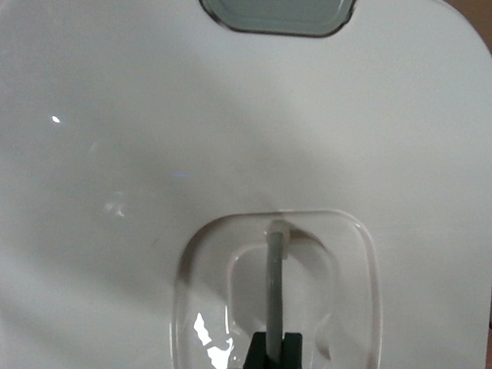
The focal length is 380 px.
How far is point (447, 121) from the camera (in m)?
0.170
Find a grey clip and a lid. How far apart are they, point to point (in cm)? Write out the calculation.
Grey clip: at (278, 9), depth ≈ 15.5 cm
Lid: at (239, 122), depth ≈ 15.6 cm
Offset in the image plane ≈ 4.9 cm
Depth offset = 15.6 − 15.5 = 0.1 cm
Distance = √(offset in the image plane² + depth offset²) = √(4.9² + 0.1²) = 4.9 cm
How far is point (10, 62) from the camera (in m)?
0.139
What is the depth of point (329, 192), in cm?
16.9
